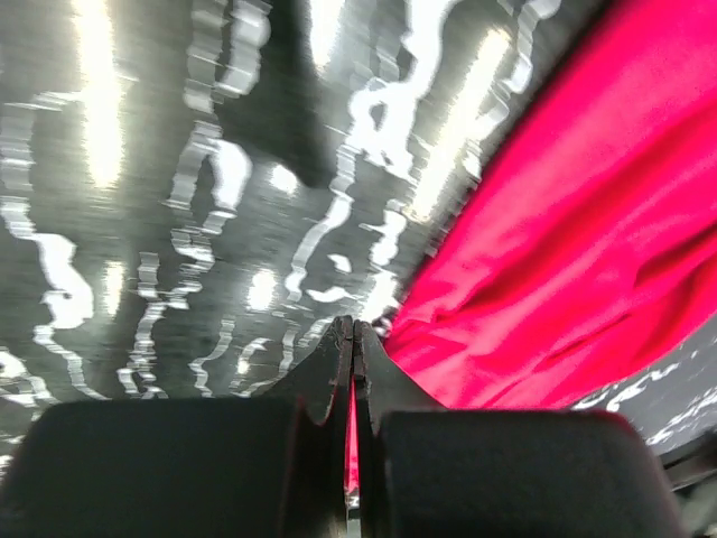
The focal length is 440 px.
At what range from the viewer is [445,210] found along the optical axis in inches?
7.29

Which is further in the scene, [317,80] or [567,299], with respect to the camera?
[567,299]

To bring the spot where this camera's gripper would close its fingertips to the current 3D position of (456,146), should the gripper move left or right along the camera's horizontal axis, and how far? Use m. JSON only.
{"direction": "right", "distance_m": 0.038}

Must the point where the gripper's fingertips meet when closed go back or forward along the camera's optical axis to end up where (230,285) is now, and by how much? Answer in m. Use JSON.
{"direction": "forward", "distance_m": 0.040}

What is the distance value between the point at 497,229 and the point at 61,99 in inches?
6.55

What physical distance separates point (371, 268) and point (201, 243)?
0.074m

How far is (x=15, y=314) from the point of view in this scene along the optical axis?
0.573ft

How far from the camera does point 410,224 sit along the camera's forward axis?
0.186 m

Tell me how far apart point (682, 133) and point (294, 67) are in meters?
0.155

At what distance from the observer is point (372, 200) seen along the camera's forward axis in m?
0.173

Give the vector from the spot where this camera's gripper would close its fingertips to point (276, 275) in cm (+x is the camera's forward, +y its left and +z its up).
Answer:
(4.1, 3.5, 1.8)

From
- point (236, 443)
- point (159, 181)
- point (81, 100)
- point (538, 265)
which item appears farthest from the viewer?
point (538, 265)

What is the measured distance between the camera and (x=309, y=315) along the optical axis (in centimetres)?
21.4

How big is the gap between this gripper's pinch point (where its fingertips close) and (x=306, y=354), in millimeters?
95

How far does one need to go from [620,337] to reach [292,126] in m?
0.259

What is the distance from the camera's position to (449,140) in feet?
0.530

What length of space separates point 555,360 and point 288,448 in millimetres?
282

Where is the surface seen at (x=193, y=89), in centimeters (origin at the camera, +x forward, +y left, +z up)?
(13.0, 5.0, 5.5)

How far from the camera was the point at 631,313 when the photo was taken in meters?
0.268

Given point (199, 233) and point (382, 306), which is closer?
point (199, 233)

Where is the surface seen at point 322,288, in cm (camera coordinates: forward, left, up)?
(20.2, 1.8, -0.7)

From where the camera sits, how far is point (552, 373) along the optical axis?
0.294 metres

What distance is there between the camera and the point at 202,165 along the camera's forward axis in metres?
0.147

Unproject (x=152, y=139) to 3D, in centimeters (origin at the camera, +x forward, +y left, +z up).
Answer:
(13.8, 6.6, 4.2)

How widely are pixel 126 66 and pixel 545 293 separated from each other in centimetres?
20.4

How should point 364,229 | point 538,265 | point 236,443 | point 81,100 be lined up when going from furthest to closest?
point 538,265 → point 364,229 → point 81,100 → point 236,443

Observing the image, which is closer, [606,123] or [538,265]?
[606,123]
